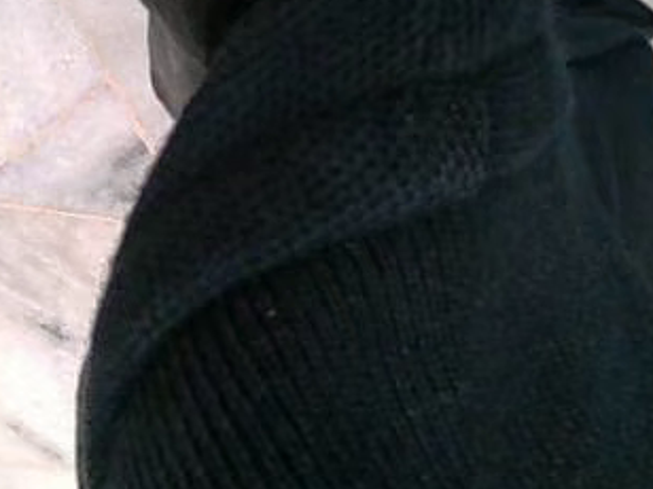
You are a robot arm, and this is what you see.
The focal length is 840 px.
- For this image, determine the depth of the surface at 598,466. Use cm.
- 8.2 centimetres.
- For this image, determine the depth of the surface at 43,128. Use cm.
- 84.7 centimetres.
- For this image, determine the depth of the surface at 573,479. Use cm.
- 7.8 centimetres.
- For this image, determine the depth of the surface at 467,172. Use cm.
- 6.1 centimetres.
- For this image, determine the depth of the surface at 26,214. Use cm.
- 89.2 centimetres.
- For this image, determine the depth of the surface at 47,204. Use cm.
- 88.8 centimetres.
